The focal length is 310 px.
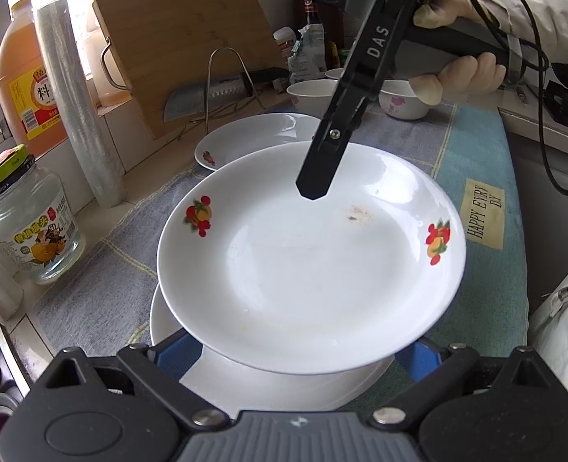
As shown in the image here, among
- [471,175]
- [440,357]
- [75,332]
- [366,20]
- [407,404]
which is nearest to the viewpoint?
[407,404]

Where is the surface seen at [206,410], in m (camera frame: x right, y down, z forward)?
(-0.019, 0.041, 0.061)

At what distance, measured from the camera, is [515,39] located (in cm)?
15.6

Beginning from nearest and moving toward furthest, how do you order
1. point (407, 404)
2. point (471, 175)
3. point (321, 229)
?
point (407, 404) < point (321, 229) < point (471, 175)

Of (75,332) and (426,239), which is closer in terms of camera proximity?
(426,239)

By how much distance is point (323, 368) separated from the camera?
111 millimetres

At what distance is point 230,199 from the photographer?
21.5 centimetres

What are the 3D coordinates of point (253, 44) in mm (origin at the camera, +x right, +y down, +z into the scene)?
(-64, -371, 528)

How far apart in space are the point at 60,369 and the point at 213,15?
578 mm

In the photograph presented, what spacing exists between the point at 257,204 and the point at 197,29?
40.7 cm

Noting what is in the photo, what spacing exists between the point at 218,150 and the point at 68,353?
1.242 ft

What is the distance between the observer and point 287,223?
207 millimetres

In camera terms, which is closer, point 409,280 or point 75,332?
point 409,280

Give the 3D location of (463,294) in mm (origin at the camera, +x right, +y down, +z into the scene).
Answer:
(146, 50, 216)

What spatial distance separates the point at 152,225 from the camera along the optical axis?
0.33 m

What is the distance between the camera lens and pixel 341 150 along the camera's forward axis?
0.15 m

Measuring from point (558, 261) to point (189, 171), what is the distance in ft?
3.53

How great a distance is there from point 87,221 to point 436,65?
441 mm

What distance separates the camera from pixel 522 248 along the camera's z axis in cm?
24.4

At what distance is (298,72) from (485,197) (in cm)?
51.2

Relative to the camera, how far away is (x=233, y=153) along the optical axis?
430mm

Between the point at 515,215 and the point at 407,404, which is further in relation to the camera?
the point at 515,215

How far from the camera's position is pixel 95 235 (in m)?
0.34
